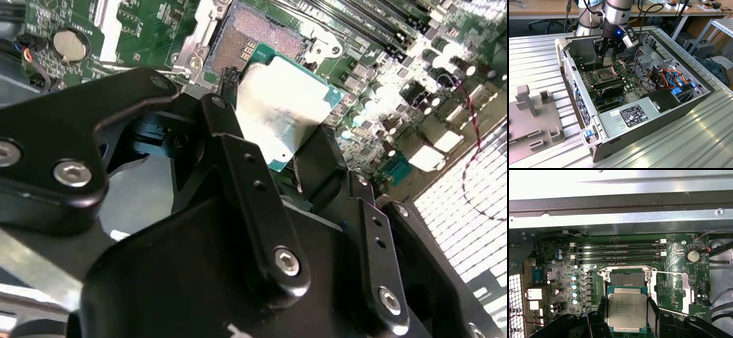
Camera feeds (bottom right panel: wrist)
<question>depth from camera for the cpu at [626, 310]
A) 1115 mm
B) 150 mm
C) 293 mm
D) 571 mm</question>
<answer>B)</answer>
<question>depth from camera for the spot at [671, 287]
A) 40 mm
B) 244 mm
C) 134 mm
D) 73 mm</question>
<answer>B)</answer>
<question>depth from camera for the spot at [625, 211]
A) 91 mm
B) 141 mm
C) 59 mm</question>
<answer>A)</answer>
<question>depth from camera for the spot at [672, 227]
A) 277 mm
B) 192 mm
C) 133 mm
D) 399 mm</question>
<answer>B)</answer>
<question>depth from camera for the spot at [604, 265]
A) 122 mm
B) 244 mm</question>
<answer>B)</answer>
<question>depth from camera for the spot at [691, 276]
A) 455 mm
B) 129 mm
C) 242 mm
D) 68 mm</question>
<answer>C)</answer>
